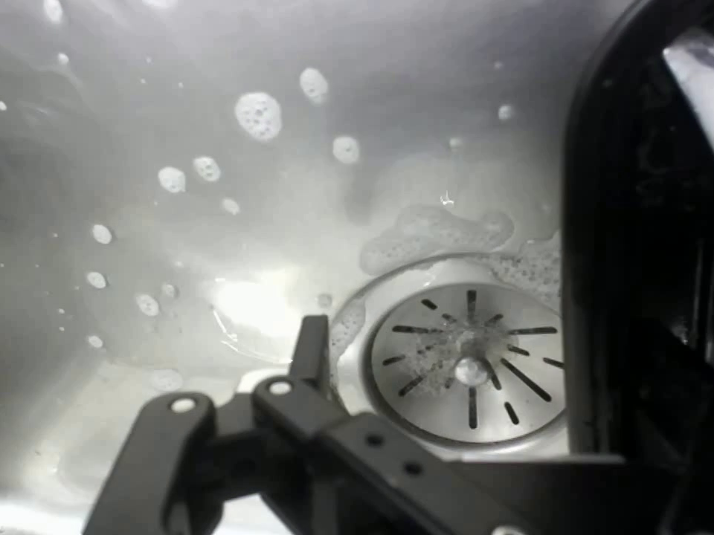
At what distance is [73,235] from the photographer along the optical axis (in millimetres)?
207

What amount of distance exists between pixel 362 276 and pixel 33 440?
0.685 feet

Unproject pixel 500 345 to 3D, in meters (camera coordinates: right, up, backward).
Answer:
(0.054, -0.030, -0.204)

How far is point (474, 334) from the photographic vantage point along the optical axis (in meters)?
0.203

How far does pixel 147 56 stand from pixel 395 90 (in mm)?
74

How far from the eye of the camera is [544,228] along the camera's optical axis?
0.171 metres

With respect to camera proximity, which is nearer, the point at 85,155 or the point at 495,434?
the point at 85,155

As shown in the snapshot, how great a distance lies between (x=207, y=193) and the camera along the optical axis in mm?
186

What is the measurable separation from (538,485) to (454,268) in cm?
10.4

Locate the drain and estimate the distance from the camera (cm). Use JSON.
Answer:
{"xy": [473, 364], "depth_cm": 21.1}

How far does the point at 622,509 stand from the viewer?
0.083 meters

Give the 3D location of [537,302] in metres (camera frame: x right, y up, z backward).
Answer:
(0.063, -0.012, -0.188)

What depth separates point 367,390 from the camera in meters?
0.224

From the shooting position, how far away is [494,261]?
0.181m

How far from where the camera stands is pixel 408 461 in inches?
3.39

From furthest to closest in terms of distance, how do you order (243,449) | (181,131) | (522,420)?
(522,420), (181,131), (243,449)

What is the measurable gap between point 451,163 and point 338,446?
0.101 m

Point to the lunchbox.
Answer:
[596, 259]

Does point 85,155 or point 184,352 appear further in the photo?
point 184,352
